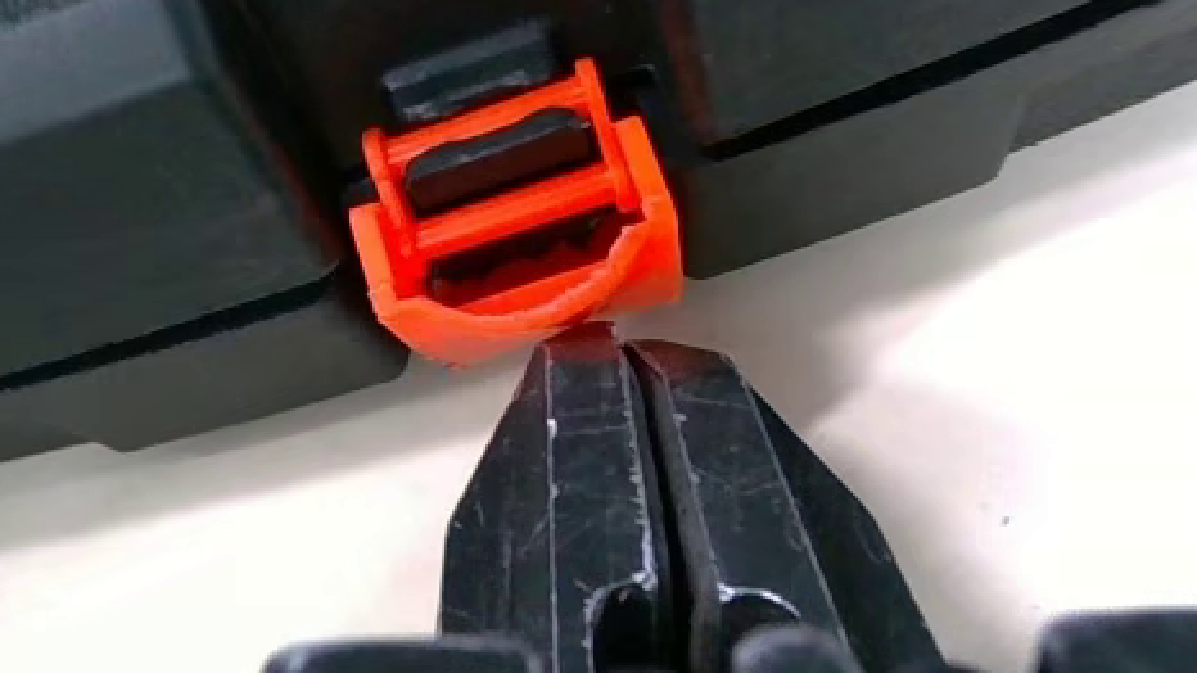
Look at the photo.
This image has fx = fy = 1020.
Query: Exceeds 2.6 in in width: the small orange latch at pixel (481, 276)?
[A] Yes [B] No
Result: [B] No
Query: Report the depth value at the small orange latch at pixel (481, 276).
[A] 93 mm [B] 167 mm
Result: [A] 93 mm
